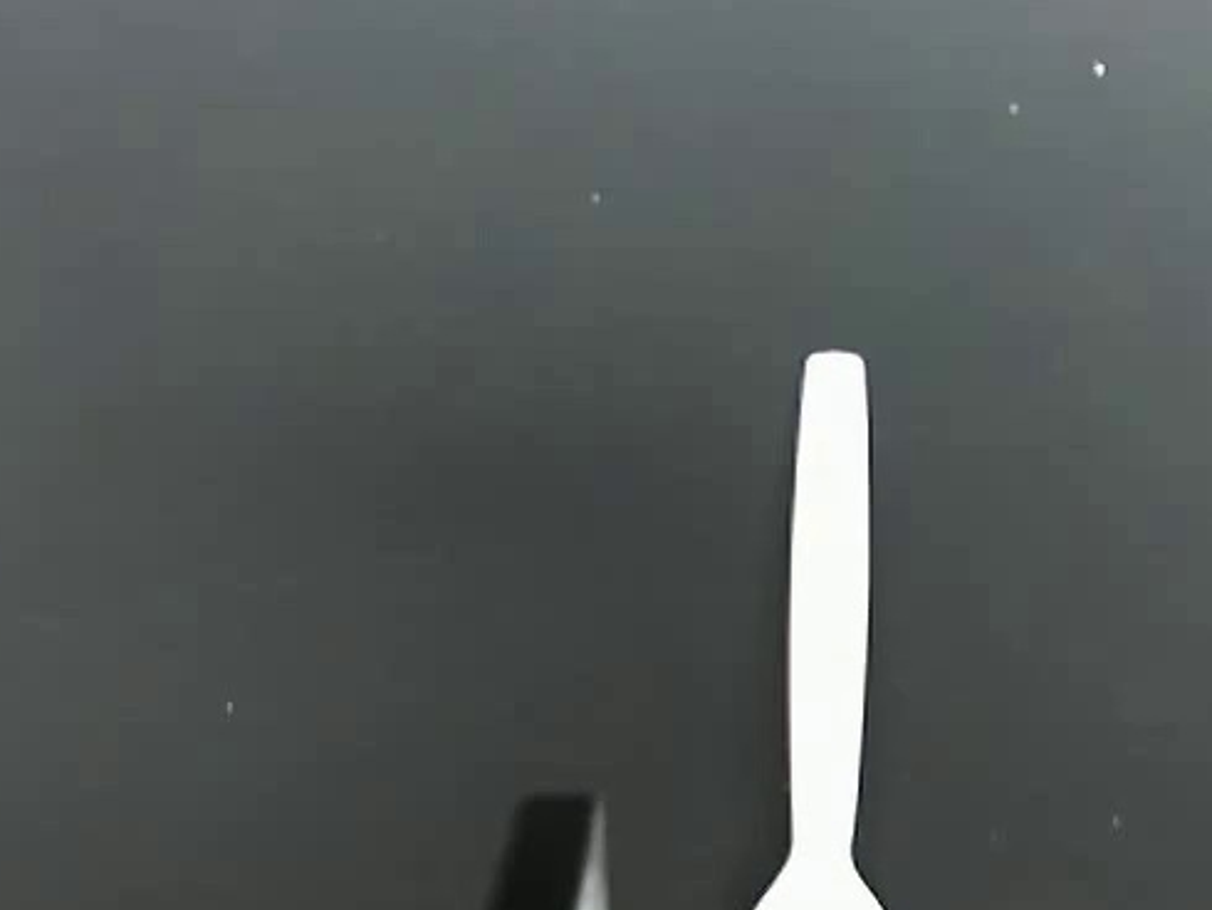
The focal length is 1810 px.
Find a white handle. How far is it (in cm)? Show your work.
Position in the image: (834, 424)
Edge pixels: (820, 851), (836, 354)
Size in pixels = √((836 - 820)² + (851 - 354)²) = 497 px
True size ≈ 9.2 cm
Distance = focal length · true size / size in pixels = 1810 · 9.2 / 497 = 33.5 cm
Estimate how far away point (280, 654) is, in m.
0.32
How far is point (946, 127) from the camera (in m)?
0.30
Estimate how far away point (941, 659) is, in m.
0.33
